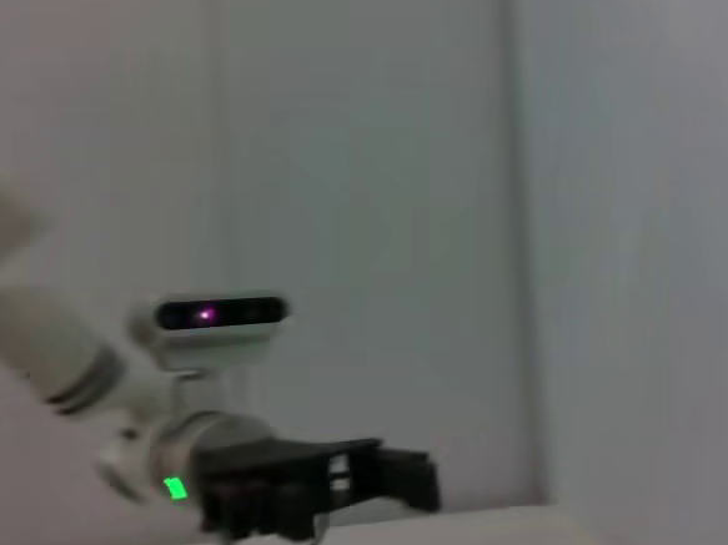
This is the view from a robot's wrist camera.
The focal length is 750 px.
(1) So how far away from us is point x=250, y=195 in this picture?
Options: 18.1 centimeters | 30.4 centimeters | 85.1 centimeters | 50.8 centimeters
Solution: 85.1 centimeters
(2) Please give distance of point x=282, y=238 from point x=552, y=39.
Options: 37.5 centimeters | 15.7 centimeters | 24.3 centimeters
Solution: 37.5 centimeters
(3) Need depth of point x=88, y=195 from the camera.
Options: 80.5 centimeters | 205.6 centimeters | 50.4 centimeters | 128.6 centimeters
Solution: 80.5 centimeters
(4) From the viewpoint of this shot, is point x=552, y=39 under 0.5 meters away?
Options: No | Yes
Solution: No
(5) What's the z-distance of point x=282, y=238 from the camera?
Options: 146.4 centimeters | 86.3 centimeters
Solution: 86.3 centimeters
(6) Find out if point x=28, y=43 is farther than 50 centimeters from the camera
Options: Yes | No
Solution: Yes
